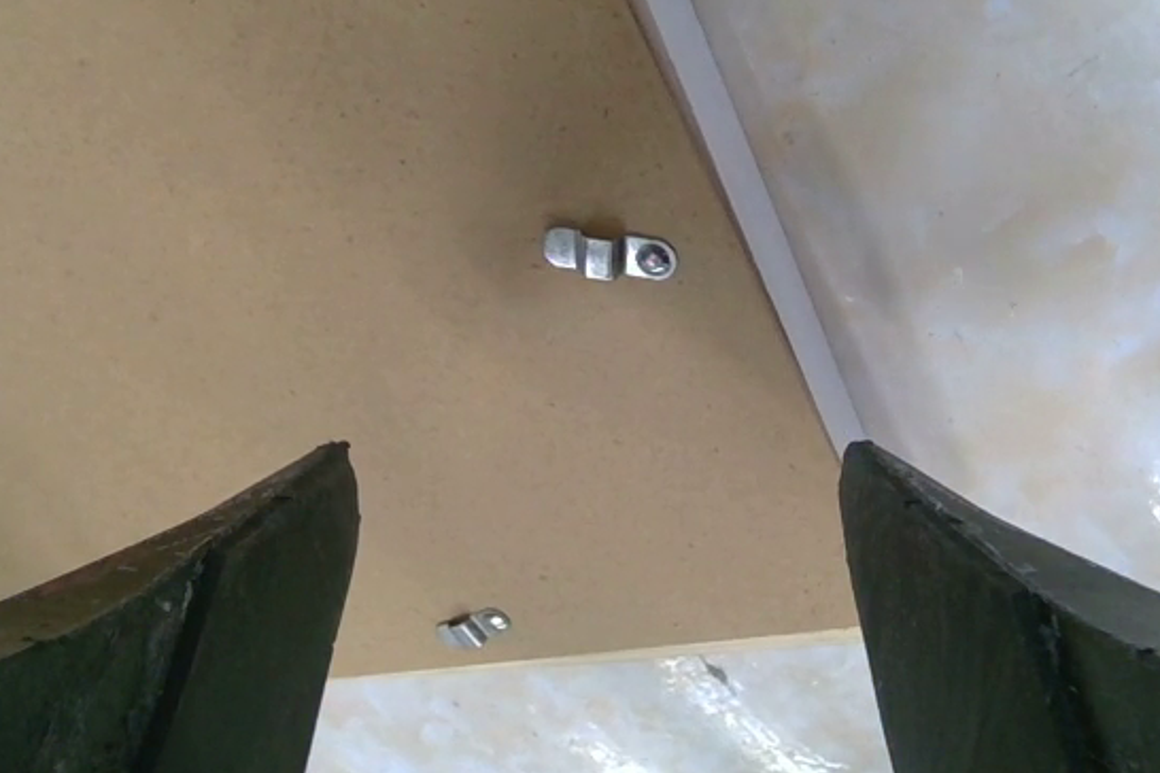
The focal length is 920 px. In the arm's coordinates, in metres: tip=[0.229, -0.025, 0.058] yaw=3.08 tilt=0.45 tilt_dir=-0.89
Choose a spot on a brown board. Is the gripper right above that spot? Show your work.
Brown board: at (188, 77)
Where the gripper would land: (639, 379)
Error right in the image ≈ -0.084 m
Error up in the image ≈ 0.048 m
Image right, in the arm's axes = (cos(yaw), sin(yaw)) = (cos(3.08), sin(3.08)) = (-0.998, 0.062)
Image up, in the arm's axes = (-sin(yaw), cos(yaw)) = (-0.062, -0.998)
Move = error right * image right + error up * image up = -0.084 * (-0.998, 0.062) + 0.048 * (-0.062, -0.998) = (0.081, -0.053) m
Goal = tip + move = (0.229, -0.025) + (0.081, -0.053) = (0.310, -0.078) m
Distance to move = sqrt(0.081^2 + (-0.053)^2) = 0.097 m
Lined up (within 0.02 m)? 0.097 >= 0.02, so no
